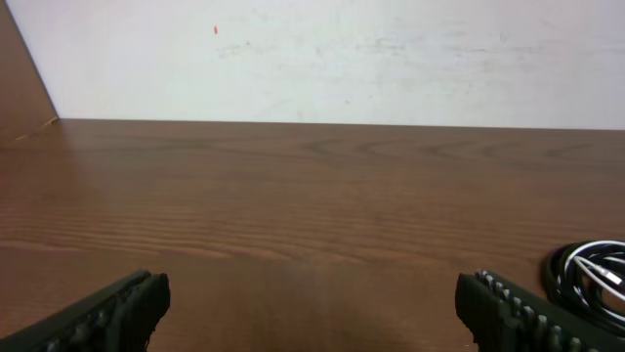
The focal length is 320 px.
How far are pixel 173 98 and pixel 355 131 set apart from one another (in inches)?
13.85

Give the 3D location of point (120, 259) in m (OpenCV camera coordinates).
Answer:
(-0.195, 0.083, 0.316)

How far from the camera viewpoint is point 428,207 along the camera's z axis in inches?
15.43

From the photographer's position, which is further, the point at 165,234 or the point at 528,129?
the point at 528,129

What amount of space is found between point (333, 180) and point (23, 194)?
406 millimetres

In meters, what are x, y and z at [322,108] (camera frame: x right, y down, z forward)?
(0.015, -0.129, 0.597)

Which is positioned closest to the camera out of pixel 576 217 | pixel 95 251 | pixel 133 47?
pixel 95 251

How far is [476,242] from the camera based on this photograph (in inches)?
13.44

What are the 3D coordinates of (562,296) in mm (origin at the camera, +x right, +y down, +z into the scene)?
(212, 103, 268)

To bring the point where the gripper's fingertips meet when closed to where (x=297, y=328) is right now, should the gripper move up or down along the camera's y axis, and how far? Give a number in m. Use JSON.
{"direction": "down", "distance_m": 0.089}

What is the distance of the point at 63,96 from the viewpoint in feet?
2.007

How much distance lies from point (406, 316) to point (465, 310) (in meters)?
0.197

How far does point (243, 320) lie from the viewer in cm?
26.2

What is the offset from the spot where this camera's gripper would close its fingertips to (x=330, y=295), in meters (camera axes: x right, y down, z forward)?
(0.015, 0.073, 0.188)

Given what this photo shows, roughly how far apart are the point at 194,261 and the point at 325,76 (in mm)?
389

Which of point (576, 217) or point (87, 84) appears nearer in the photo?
point (576, 217)

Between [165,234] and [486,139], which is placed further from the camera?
[486,139]

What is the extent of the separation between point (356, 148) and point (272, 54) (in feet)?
0.722

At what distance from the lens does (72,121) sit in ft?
2.008

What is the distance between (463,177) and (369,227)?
7.24 inches

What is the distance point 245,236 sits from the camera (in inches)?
13.65

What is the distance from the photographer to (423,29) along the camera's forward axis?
51.9 centimetres

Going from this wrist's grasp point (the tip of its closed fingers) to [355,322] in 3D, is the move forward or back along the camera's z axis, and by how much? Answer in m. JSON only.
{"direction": "forward", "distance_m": 0.167}

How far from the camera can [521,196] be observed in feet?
1.357

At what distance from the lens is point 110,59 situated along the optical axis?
570mm

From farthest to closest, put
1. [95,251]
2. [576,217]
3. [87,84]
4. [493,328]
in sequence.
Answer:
[87,84] → [576,217] → [95,251] → [493,328]

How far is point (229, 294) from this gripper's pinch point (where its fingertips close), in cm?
21.4
